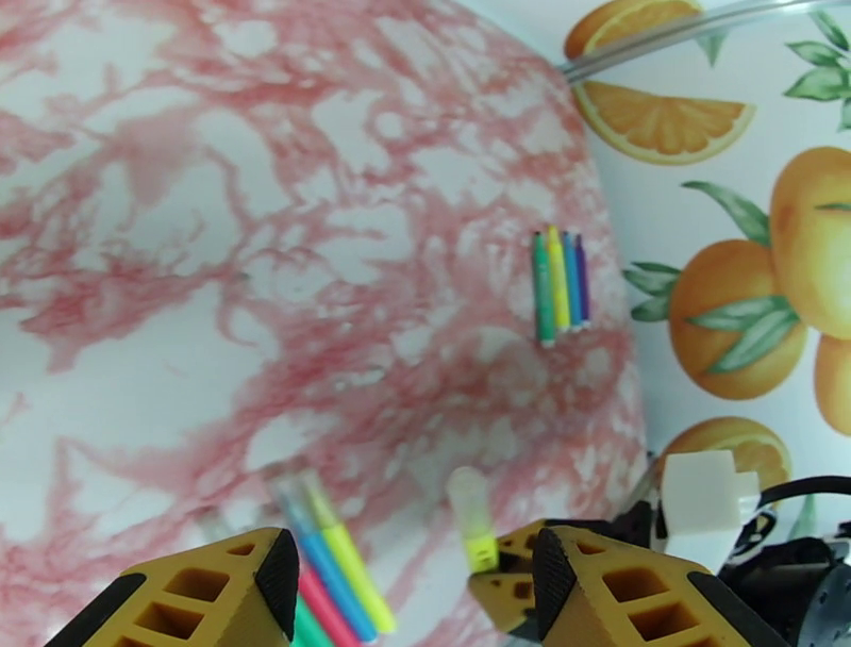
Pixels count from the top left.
Input: Relative to where the hand is now, is the yellow pen @ (x=553, y=241) left or right? Format: JSON
Output: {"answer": "right"}
Input: Relative to where the hand is now, is the blue pen @ (x=287, y=491) left or right? Format: JSON
Output: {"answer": "left"}
Input: Relative to where the hand is now, is the translucent tube-shaped cap @ (x=468, y=483) left or right? Format: JSON
Output: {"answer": "right"}
Input: Please report the distance between the lens and the translucent tube-shaped cap @ (x=468, y=483). Answer in cm. Roughly is fine. Format: JSON
Output: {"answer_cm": 17}
Input: Does the TCP fall short of the blue pen @ (x=287, y=491) after 30 centimetres along its heading? Format: JSON
Output: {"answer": false}
Input: remaining end effector advance to the yellow pen @ (x=553, y=241) in cm? Roughly is fine. Format: JSON
Output: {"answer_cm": 41}
